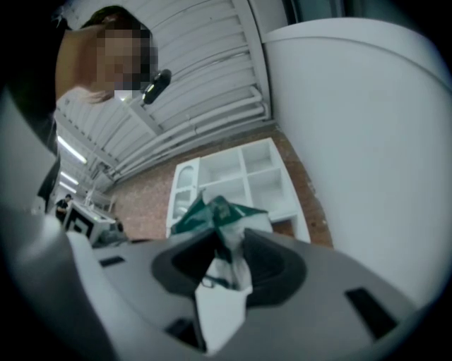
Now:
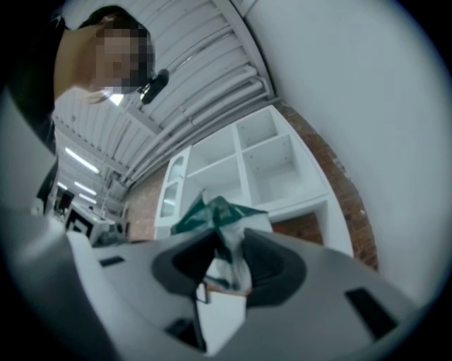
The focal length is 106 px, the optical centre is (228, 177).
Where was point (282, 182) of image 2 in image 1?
[270, 197]
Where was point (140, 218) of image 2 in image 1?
[132, 215]
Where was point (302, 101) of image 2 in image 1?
[293, 134]
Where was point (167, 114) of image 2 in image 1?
[169, 116]
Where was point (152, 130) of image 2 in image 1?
[152, 129]
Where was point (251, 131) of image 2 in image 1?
[251, 154]
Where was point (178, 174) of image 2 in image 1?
[189, 183]
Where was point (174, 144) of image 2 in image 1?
[174, 146]
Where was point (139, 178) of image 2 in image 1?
[129, 173]
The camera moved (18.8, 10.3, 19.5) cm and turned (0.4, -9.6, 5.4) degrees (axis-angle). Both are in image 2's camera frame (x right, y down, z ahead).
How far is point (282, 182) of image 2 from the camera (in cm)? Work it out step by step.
In image 1: (270, 197)
Lens distortion: small
With the camera's turn undone = (270, 197) rotated by (-0.4, 9.6, -5.4) degrees = (294, 194)
Shift in x = 294 - 282 = 12 px
Pixels from centre = 294 - 228 = 66 px
Depth = (focal length * move right - pixels from centre * move ahead) / shift = (106 * 18.8 - 66 * 19.5) / 12 = (1992.8 - 1287) / 12 = 705.8 / 12 = 58.8 cm
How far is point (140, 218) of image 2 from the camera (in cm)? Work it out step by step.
In image 1: (132, 215)
Lens distortion: too large to triangulate
Depth by eye ≈ 145.9 cm
